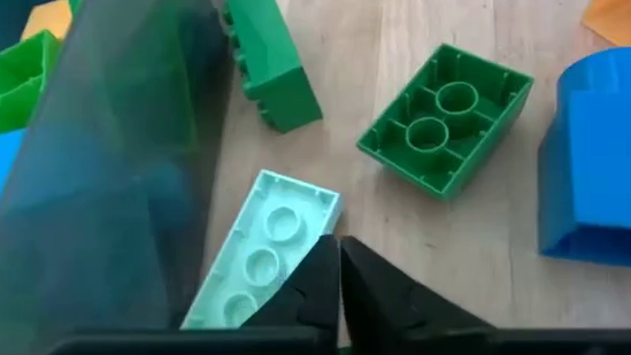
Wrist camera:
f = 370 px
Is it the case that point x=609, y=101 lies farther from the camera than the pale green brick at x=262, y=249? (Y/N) N.
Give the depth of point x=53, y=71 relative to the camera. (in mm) Maybe 82 mm.
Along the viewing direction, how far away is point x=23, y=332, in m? Maybe 0.071 m.
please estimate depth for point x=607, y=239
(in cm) Around 10.3 cm.
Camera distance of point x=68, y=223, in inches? Roughly 3.3 in.
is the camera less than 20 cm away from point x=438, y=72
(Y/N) Y.
